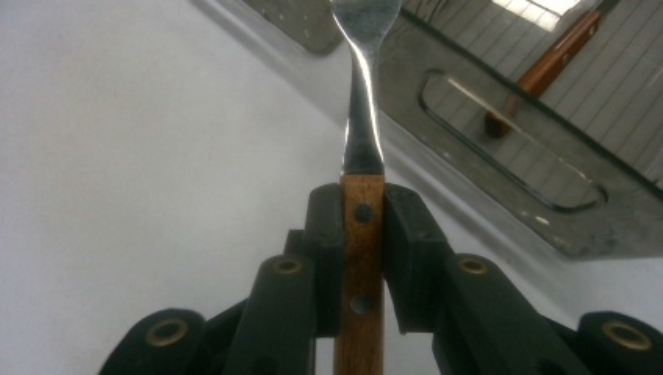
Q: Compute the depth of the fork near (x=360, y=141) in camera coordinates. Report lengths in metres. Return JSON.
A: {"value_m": 0.087}
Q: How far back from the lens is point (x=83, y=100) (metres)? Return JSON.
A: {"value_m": 0.202}
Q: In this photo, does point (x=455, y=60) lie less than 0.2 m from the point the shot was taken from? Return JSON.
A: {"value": true}
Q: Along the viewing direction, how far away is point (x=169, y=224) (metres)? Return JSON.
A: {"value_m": 0.183}
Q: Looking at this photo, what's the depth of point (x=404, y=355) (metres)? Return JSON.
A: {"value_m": 0.165}
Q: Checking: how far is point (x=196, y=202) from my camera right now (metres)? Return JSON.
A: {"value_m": 0.186}
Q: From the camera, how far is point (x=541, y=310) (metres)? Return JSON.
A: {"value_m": 0.170}
